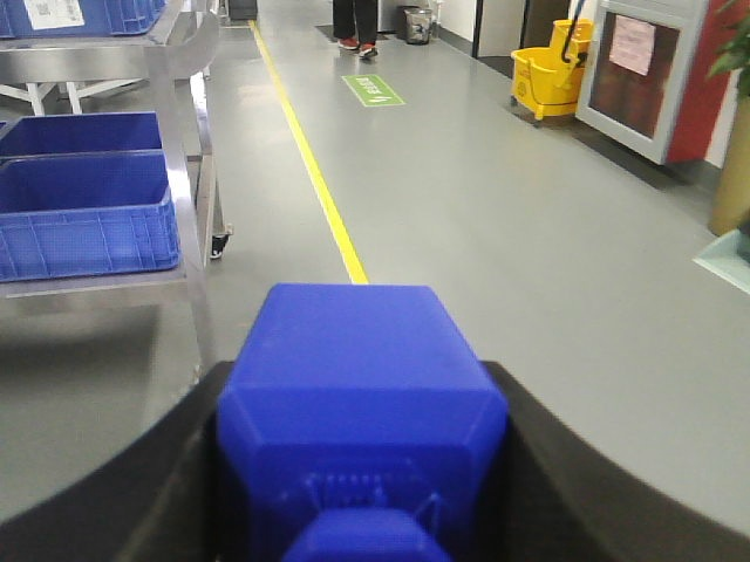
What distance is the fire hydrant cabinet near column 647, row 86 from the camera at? About 2594 millimeters.
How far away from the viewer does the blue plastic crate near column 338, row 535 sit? About 74 millimeters.
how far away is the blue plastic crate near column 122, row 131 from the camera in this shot About 1634 millimeters.
